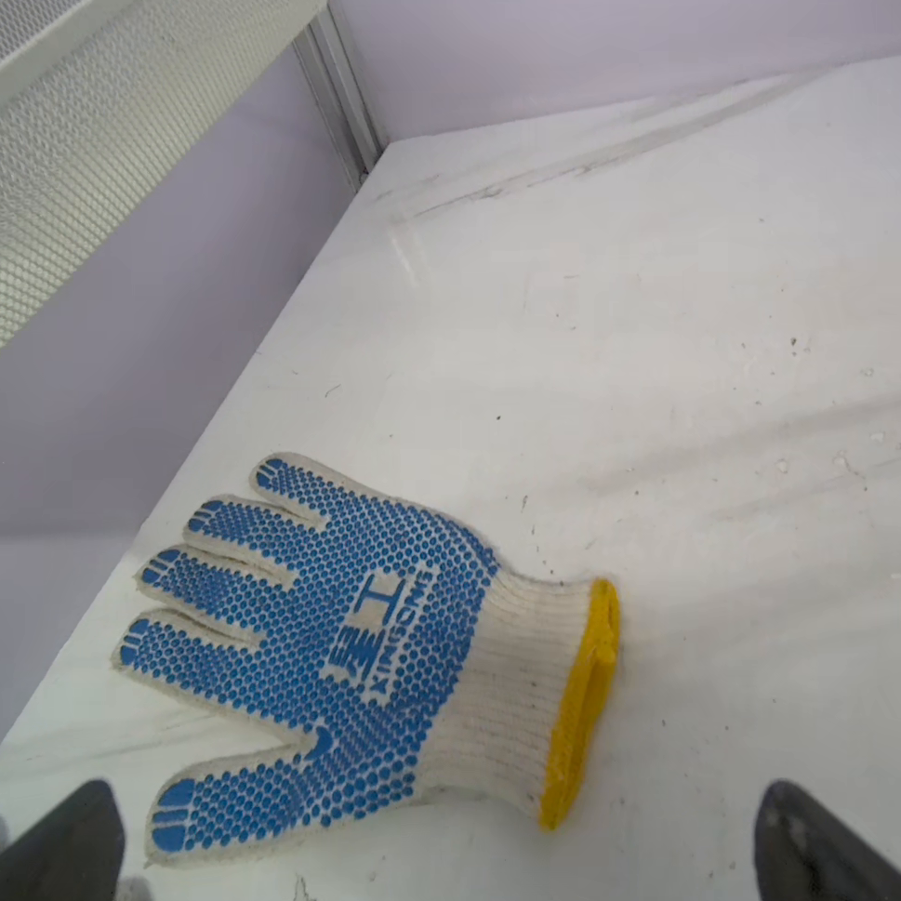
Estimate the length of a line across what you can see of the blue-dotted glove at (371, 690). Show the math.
Actual size ≈ 13.3 cm
Opposite edges: (353, 483), (382, 809)
Apparent size = sqrt((382 - 353)^2 + (809 - 483)^2) = 327 px
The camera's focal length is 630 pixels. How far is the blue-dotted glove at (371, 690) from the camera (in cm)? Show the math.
Distance from the camera = focal length * actual size / apparent size = 630 * 13.3 / 327 = 25.6 cm
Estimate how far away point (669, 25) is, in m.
0.416
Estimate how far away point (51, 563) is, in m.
0.324
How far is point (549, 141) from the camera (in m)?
0.431
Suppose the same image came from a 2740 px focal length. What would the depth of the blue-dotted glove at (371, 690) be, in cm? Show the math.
Distance from the camera = focal length * actual size / apparent size = 2740 * 13.3 / 327 = 111.4 cm
